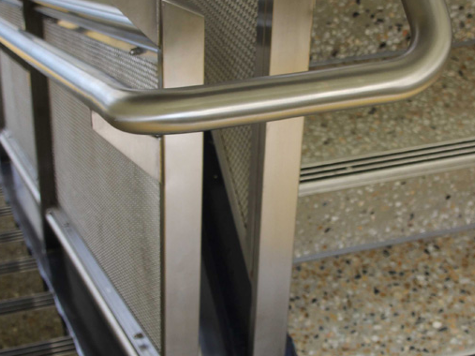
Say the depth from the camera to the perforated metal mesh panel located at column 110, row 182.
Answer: Approx. 266 centimetres
